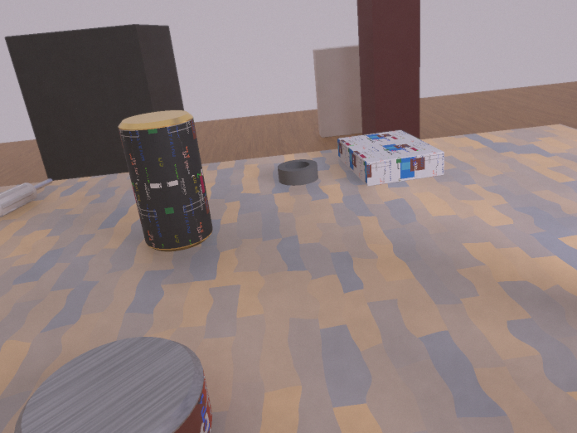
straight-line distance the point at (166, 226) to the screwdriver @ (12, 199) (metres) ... 0.29
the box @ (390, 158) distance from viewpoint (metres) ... 0.54
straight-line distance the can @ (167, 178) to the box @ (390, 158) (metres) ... 0.27
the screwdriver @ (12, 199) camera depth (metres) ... 0.58
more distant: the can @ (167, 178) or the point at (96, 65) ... point at (96, 65)
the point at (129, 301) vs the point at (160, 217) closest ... point at (129, 301)
